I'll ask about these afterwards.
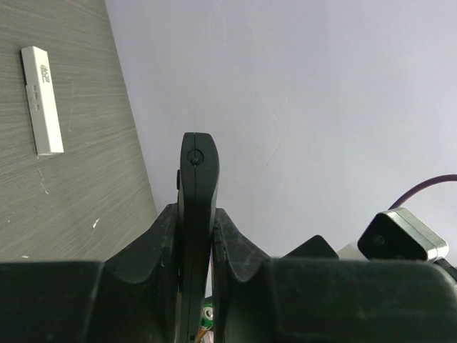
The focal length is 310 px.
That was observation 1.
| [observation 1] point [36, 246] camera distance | 384mm |
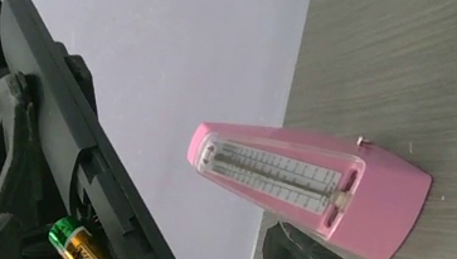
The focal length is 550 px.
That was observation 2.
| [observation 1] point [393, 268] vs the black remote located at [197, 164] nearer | Point [393, 268] |
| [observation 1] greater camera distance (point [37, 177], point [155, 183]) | Point [155, 183] |
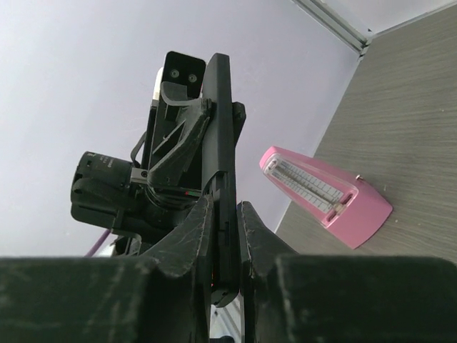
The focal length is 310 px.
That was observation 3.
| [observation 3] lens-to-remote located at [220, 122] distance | 169mm |
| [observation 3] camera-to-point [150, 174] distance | 220mm |
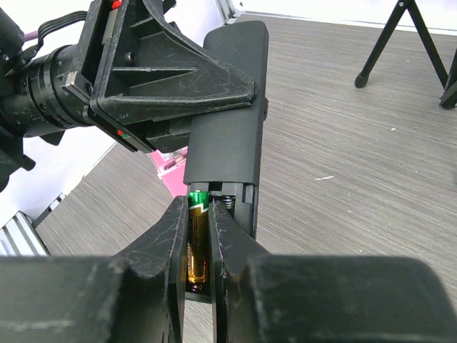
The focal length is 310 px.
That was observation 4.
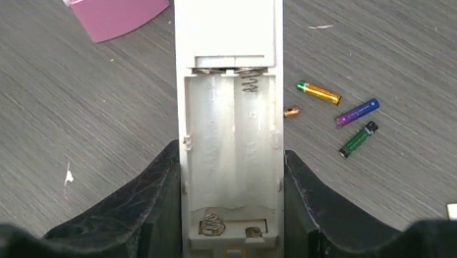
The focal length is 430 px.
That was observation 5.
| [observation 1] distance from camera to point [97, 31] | 650mm |
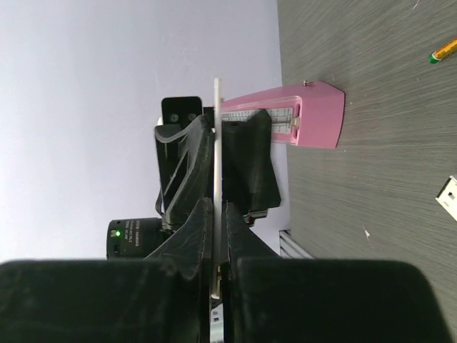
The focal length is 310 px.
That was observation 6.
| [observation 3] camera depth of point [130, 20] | 665mm |
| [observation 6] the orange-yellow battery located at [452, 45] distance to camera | 267mm |
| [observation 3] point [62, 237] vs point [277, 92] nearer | Point [62, 237] |
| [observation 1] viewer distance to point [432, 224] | 815mm |
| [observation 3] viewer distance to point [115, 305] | 32mm |
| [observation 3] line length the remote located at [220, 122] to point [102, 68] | 588mm |
